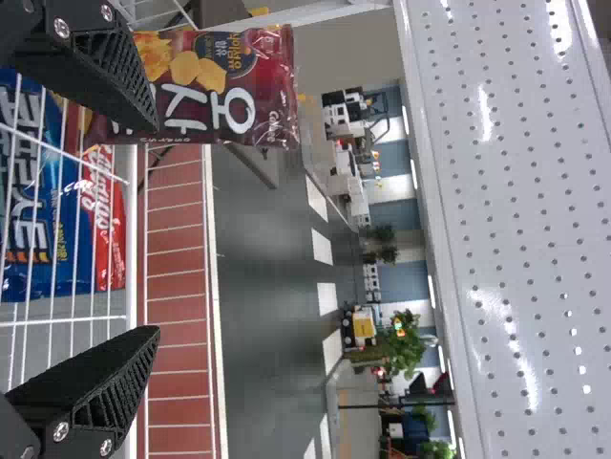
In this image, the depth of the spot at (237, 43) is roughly 16.5 inches.
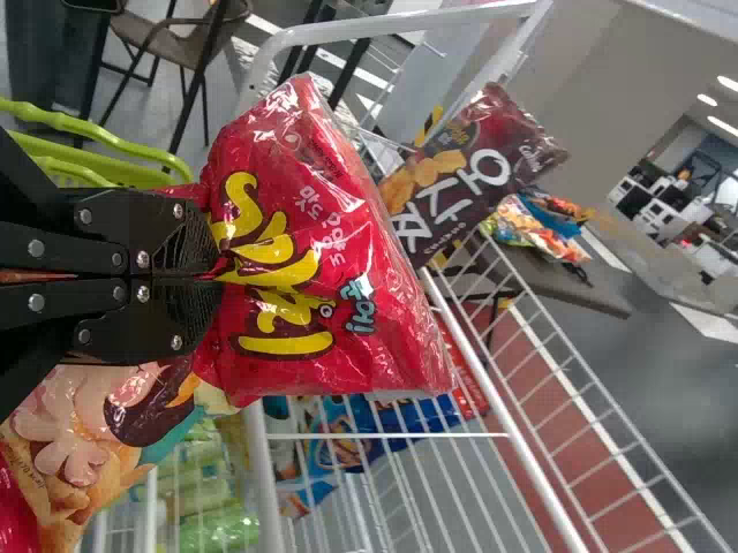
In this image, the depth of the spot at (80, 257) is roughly 4.1 inches.
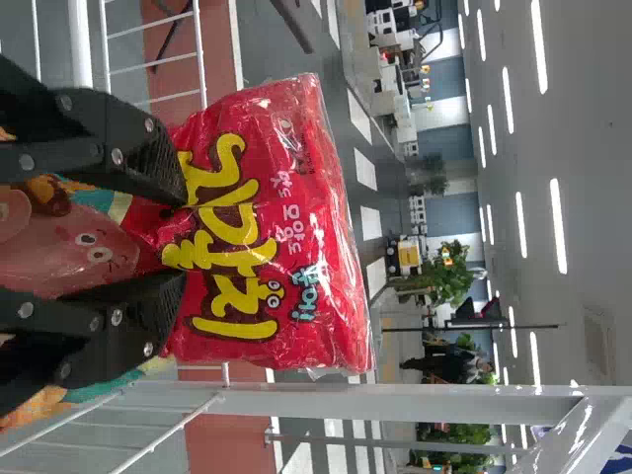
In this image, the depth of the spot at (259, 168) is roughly 7.1 inches.
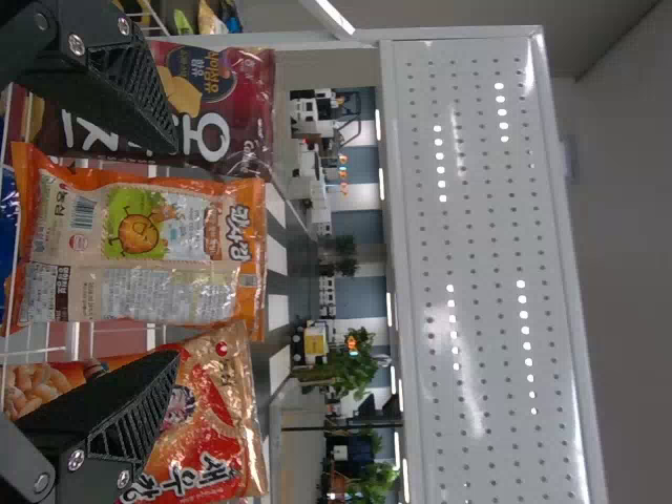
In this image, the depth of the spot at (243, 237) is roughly 16.5 inches.
